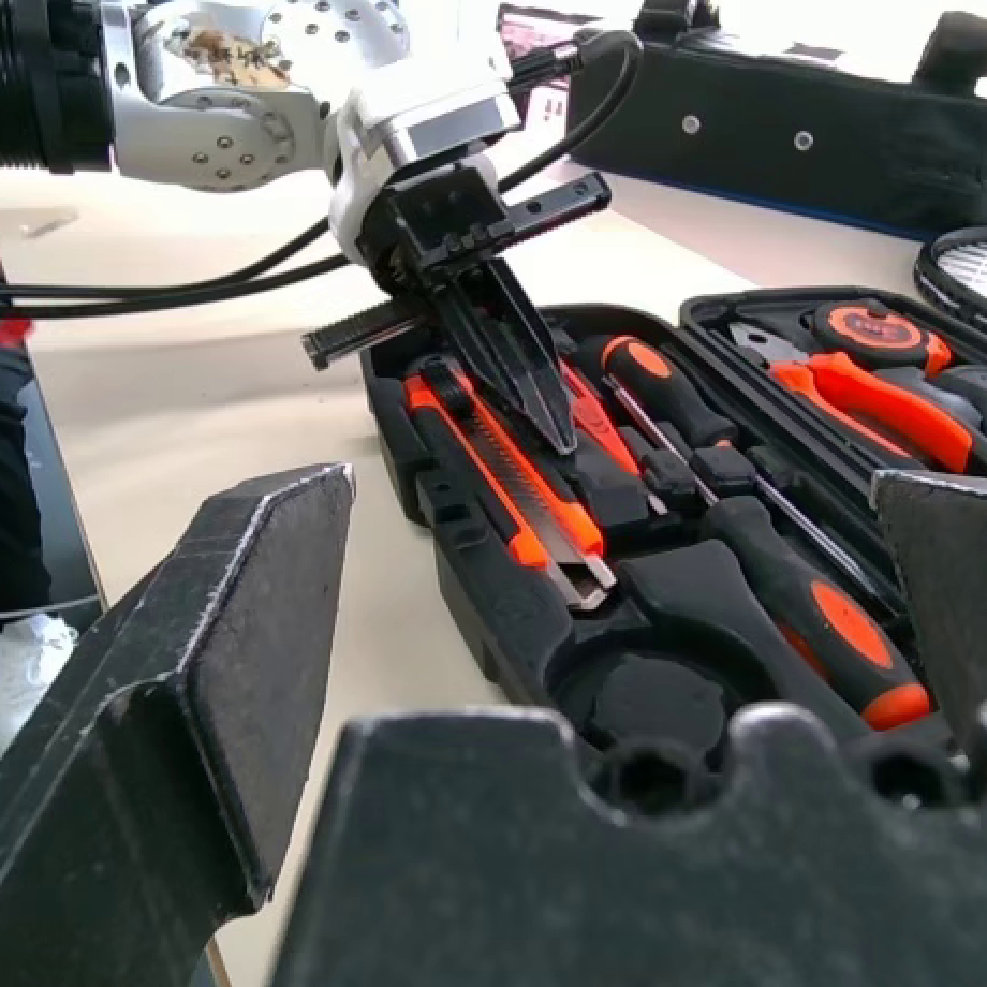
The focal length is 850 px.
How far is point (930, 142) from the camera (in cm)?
56.7
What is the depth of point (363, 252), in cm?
29.6
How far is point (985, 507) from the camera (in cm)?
8.0
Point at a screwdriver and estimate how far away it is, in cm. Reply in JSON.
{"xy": [822, 623], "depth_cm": 23.1}
